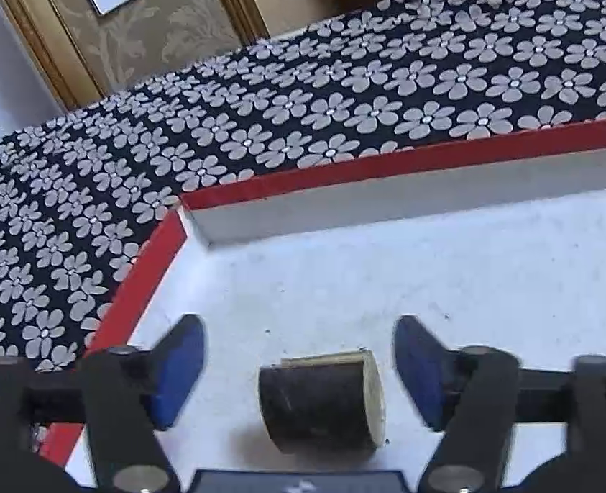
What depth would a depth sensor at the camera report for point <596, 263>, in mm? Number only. 192
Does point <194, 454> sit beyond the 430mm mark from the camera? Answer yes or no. no
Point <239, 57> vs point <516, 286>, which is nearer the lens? point <516, 286>
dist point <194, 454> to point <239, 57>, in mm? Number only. 399
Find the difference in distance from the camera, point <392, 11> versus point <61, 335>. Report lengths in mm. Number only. 162
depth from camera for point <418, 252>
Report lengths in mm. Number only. 232
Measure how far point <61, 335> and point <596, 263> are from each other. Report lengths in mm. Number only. 276
